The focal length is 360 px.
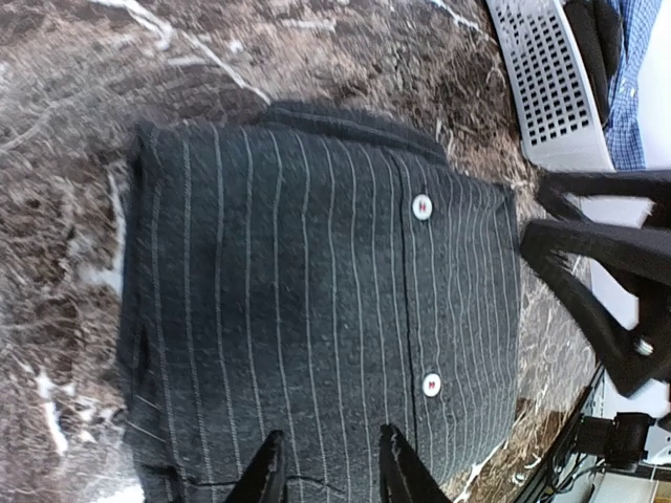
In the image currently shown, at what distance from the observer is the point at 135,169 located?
144mm

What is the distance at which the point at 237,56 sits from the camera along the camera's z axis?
17.5cm

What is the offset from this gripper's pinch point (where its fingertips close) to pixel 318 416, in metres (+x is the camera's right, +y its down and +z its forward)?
(-0.006, 0.012, 0.043)

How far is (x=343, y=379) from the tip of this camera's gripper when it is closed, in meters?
0.05

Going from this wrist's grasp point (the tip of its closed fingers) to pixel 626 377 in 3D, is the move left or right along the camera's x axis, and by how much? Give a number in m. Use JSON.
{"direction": "right", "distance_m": 0.108}

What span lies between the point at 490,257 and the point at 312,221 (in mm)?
132

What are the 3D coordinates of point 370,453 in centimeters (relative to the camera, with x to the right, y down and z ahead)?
(2.0, 8.9, 14.2)

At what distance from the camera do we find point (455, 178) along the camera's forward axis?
0.20m

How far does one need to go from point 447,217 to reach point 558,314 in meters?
0.33

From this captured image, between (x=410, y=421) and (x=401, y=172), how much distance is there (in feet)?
0.39

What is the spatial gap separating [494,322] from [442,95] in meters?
0.19

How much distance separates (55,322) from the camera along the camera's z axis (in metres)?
0.12

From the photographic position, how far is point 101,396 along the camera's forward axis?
0.13 meters

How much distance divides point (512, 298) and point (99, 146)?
10.36 inches

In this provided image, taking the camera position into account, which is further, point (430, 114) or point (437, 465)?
point (430, 114)

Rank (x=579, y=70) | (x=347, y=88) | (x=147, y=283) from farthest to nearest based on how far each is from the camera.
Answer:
(x=579, y=70)
(x=347, y=88)
(x=147, y=283)

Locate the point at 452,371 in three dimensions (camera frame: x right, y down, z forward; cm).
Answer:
(6.8, 6.4, 17.8)

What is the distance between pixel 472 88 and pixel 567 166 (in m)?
0.14

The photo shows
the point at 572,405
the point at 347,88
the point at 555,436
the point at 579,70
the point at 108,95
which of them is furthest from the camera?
the point at 572,405

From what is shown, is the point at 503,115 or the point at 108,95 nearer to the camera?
the point at 108,95

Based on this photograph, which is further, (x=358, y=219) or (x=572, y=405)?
(x=572, y=405)

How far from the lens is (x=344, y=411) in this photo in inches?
5.56

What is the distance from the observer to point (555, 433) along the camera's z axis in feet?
1.29

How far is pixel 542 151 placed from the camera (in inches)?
12.99

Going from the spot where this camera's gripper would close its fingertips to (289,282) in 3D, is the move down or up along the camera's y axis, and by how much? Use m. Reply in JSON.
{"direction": "up", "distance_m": 0.043}

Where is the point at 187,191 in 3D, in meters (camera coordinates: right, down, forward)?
(-0.047, -0.021, 0.114)

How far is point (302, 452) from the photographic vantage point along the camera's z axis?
128 millimetres
